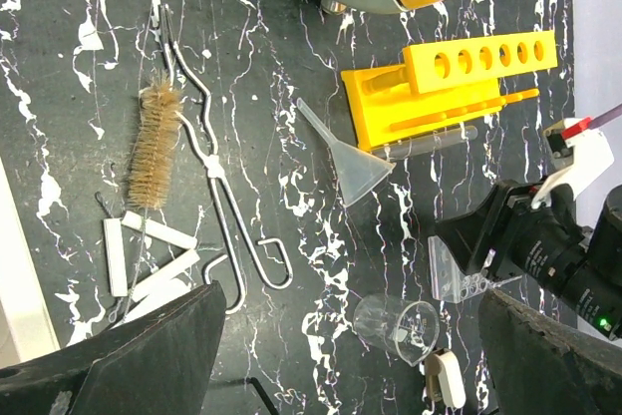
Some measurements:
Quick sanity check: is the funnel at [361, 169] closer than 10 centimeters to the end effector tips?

no

